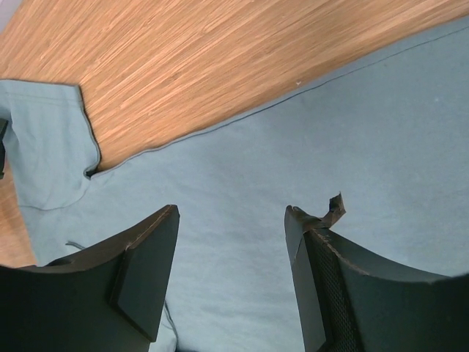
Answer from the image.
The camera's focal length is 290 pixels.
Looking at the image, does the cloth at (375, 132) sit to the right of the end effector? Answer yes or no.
Yes
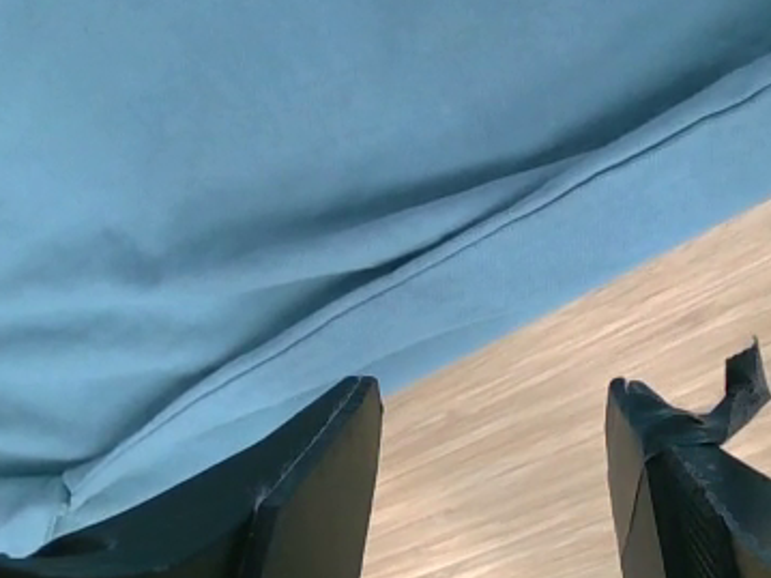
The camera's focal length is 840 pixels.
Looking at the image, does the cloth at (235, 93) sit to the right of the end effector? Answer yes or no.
No
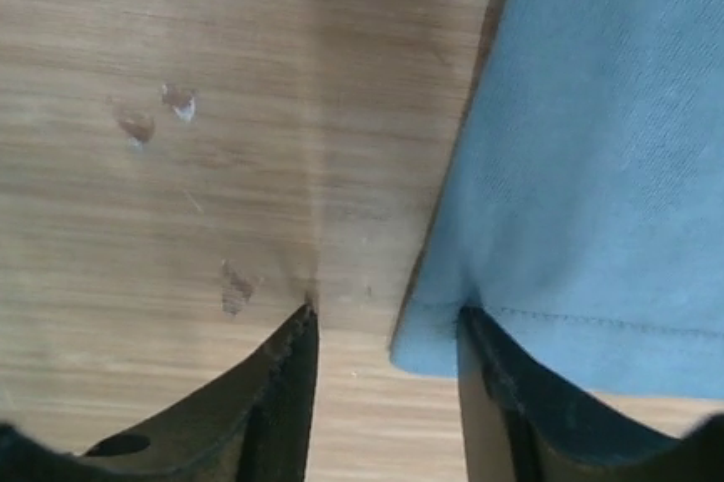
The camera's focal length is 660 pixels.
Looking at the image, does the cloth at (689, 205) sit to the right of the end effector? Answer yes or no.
Yes
